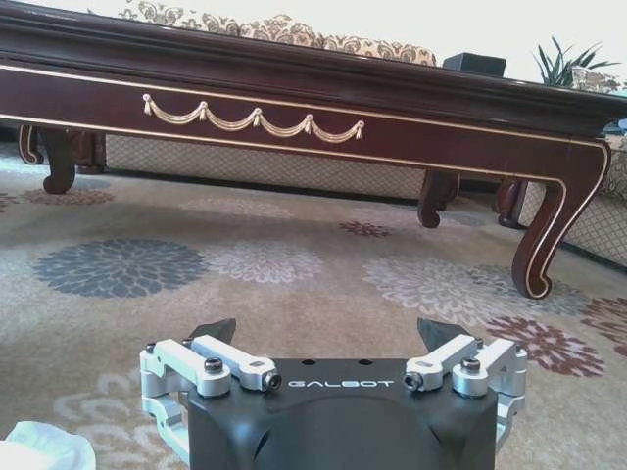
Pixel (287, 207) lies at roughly 1.715 m from the camera.
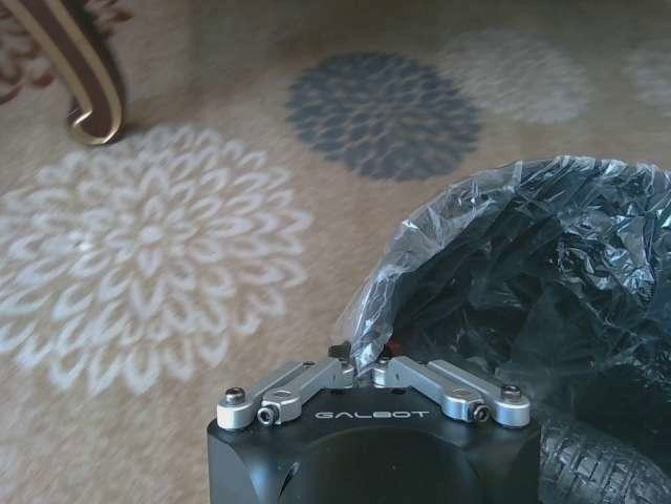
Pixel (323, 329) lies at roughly 0.533 m from the camera.
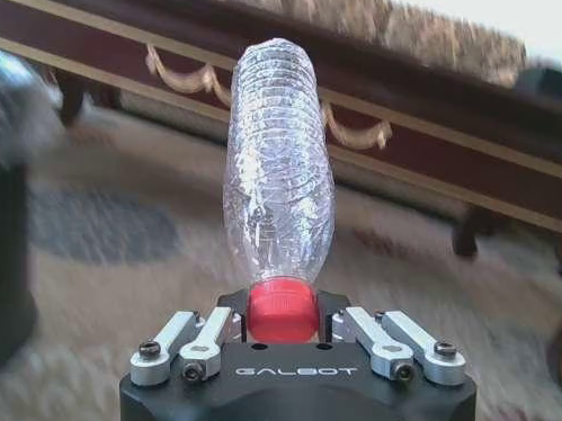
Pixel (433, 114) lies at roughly 0.769 m from the camera.
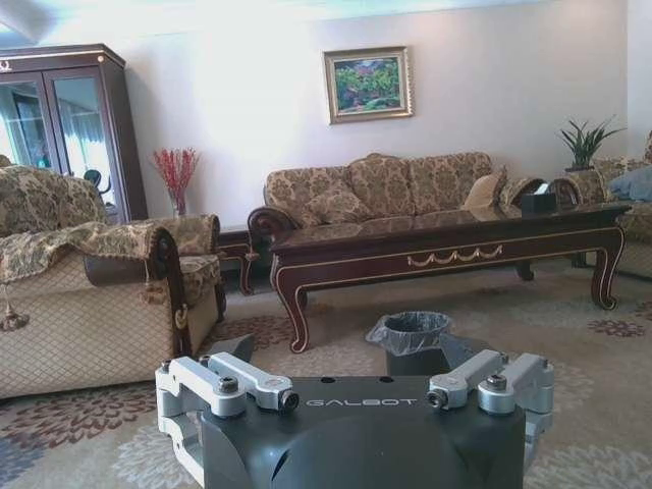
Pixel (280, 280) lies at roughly 1.803 m from the camera.
